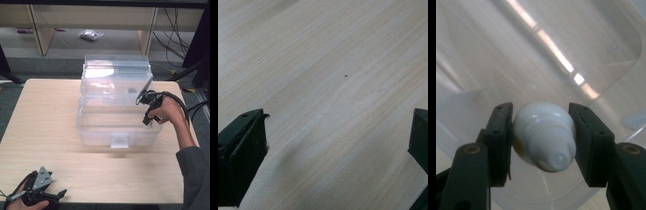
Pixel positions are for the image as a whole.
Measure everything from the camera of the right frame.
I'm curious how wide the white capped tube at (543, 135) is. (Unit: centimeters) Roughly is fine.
3 centimeters

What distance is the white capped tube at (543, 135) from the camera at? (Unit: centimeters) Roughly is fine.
About 8 centimeters from the camera.

